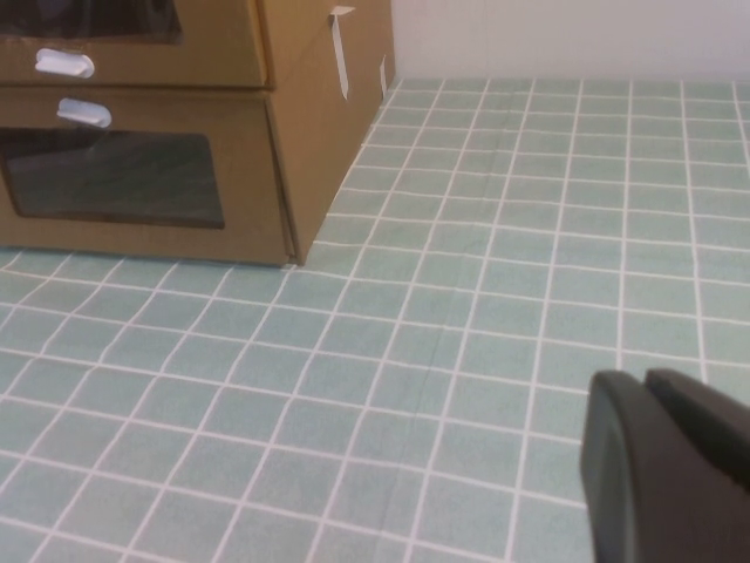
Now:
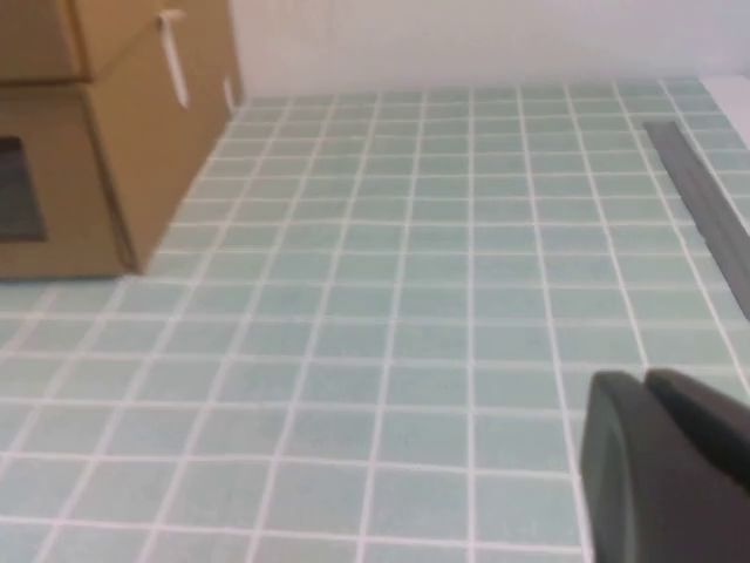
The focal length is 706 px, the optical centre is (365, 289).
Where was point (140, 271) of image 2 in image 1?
[300, 261]
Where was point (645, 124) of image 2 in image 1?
out of view
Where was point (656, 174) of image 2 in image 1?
out of view
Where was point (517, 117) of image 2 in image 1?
[679, 119]
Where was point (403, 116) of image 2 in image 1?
[557, 108]
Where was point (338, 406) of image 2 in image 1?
[485, 425]
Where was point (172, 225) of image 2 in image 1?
[329, 215]
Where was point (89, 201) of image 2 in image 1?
[265, 200]
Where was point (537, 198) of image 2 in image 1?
[696, 216]
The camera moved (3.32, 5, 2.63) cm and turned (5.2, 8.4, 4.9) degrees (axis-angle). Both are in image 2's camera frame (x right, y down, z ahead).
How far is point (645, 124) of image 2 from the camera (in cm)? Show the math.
Match in image 1: out of view, so can't triangulate
Depth ≈ 66.5 cm
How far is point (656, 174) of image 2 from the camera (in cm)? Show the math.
Match in image 1: out of view, so can't triangulate
Depth ≈ 58.6 cm
